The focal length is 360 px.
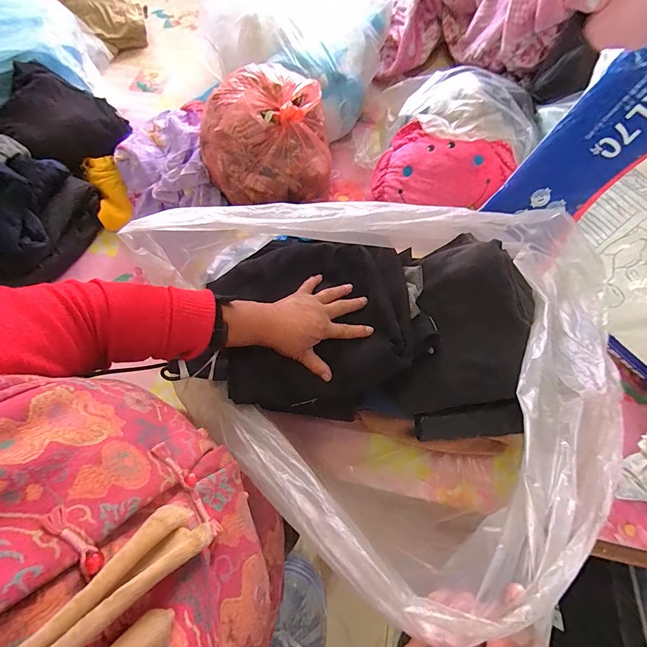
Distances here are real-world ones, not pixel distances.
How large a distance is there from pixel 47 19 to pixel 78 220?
601 millimetres

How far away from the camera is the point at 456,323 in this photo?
504 mm

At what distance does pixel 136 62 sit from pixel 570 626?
6.924 feet

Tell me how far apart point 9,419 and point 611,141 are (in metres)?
0.85

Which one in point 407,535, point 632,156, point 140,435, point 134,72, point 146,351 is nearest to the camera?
point 140,435

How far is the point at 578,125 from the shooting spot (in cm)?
61.0

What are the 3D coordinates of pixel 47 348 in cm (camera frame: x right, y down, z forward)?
(-22.3, 2.1, 28.9)

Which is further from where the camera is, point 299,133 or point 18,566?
point 299,133

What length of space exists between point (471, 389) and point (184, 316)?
0.39m

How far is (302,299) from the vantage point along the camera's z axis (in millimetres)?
500

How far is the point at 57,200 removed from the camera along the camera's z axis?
787 mm

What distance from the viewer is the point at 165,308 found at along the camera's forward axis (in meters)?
0.39

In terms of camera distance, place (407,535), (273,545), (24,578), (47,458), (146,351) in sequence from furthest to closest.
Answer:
(407,535), (273,545), (146,351), (47,458), (24,578)

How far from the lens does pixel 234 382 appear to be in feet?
1.51

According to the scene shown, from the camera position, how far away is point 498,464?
0.62 metres

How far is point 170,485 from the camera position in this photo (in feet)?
0.88

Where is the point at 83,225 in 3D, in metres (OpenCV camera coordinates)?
(-0.553, -0.225, 0.827)

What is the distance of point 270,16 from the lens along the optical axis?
2.809 feet

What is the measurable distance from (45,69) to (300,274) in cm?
95.1

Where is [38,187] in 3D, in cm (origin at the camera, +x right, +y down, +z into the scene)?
(-60.5, -28.9, 76.1)

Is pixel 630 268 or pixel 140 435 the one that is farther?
pixel 630 268

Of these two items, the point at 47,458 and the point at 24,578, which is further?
the point at 47,458

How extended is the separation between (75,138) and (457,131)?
882 mm
